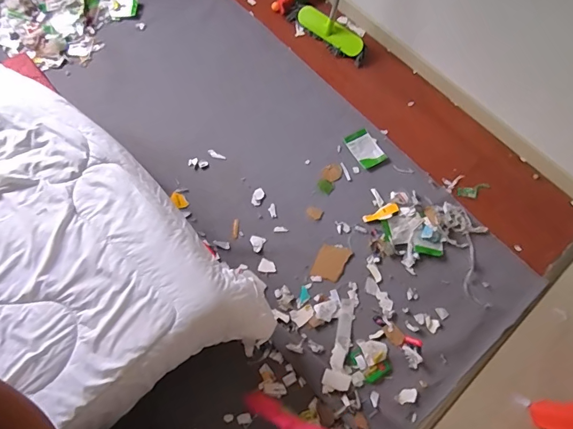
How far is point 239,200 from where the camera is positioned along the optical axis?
5.370 ft

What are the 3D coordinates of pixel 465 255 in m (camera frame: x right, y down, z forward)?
(0.683, 0.158, 1.569)

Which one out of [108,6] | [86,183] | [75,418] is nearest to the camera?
[75,418]

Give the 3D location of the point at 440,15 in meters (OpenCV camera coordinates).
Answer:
(0.647, -0.835, 1.728)

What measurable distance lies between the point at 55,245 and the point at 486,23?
5.830 ft

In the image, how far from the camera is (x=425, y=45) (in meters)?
1.815

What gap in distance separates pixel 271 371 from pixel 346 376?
251 millimetres

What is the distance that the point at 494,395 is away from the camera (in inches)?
55.50

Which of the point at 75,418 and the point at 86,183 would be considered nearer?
the point at 75,418

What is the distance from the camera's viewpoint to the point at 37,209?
3.944ft

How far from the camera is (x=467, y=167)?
1709 mm

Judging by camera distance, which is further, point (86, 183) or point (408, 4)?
point (408, 4)

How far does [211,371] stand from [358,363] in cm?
49.8

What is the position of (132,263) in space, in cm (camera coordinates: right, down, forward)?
(-43.0, 13.8, 115.0)

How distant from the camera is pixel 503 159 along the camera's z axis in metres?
1.728

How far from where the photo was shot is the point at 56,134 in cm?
127.0

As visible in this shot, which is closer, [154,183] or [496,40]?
[154,183]

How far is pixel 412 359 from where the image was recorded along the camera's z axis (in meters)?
1.411

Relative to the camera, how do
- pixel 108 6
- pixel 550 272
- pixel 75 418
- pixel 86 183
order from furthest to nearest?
pixel 108 6
pixel 550 272
pixel 86 183
pixel 75 418

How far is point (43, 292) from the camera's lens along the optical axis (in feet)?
3.647

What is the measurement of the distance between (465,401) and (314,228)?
800 mm

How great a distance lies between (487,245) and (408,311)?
41.9 centimetres

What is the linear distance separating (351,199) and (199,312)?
2.588ft
